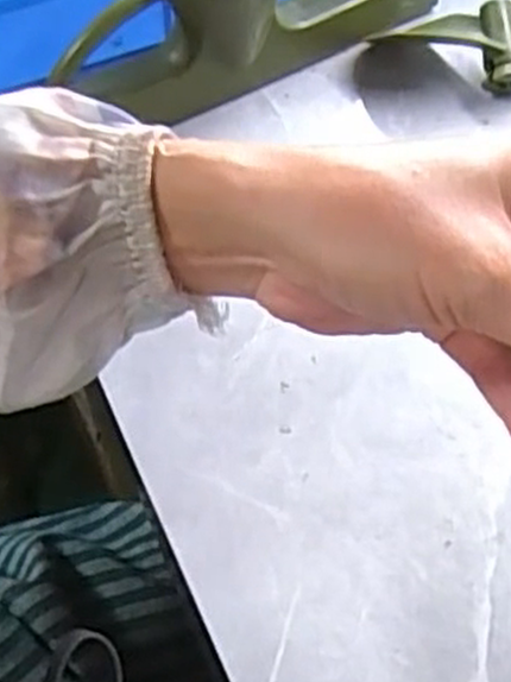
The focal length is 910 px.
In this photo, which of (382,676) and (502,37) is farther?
(502,37)

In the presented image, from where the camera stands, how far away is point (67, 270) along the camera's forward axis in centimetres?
27.0

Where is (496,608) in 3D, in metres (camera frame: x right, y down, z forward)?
(0.090, 0.100, 0.359)

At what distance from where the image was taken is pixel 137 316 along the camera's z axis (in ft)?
0.963

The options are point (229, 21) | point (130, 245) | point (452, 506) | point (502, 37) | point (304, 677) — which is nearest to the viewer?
point (130, 245)

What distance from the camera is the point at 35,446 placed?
1.162 meters

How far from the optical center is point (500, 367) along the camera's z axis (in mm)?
281

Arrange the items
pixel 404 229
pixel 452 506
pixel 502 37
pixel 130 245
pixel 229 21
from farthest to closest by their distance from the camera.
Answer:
pixel 502 37, pixel 229 21, pixel 452 506, pixel 130 245, pixel 404 229

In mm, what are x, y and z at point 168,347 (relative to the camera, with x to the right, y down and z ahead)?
(-43, 3, 438)

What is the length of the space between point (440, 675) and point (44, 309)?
198mm

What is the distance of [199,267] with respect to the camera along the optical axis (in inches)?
10.92

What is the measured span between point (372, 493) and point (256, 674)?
0.088 meters

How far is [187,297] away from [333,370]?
0.502ft

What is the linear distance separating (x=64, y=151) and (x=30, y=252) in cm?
3.2

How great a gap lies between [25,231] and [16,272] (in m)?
0.013

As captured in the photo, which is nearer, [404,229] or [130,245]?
[404,229]

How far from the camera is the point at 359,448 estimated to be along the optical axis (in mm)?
402

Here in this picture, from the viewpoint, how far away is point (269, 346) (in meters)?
0.436

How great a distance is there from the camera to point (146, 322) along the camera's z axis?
0.299 metres

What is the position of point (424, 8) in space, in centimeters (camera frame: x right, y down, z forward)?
(11.0, -21.7, 58.5)

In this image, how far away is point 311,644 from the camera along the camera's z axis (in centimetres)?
35.0

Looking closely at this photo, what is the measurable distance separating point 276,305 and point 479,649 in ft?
0.534

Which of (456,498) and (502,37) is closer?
(456,498)
